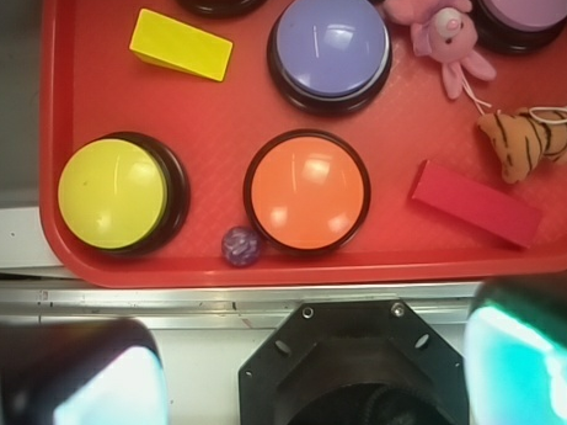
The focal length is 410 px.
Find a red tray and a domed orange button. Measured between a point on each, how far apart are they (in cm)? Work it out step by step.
Red tray: pixel (83, 43), depth ≈ 29.9 cm
Domed orange button: pixel (309, 192), depth ≈ 25.8 cm
Difference in the image plane ≈ 20.8 cm
Depth difference = 29.9 − 25.8 = 4.1 cm
Distance = √(difference in the image plane² + depth difference²) = √(20.8² + 4.1²) = 21.2 cm
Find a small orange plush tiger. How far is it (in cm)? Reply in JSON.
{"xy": [527, 139], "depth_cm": 25.7}
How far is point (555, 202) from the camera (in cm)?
29.5
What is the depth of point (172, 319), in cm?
28.8
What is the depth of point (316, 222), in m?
0.259
